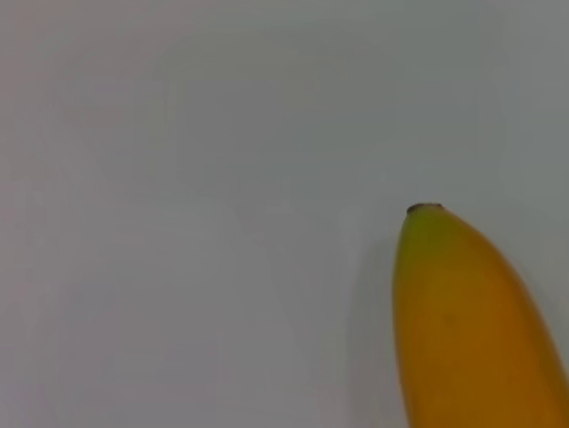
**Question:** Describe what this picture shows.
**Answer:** A yellow-orange fruit that looks like a banana, with a greenish, dark-ended tip, extends in from the lower right over a plain pale grey surface.

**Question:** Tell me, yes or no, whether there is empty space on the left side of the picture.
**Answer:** Yes, the left side shows only bare surface.

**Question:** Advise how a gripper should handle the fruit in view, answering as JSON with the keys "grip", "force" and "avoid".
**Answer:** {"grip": "close the jaws across the sides of its body", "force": "gentle", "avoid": "squeezing hard enough to bruise it or pulling on the tip"}

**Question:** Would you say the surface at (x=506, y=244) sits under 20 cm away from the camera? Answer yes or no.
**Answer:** no

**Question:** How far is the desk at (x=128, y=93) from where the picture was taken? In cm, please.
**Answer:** 31.2 cm

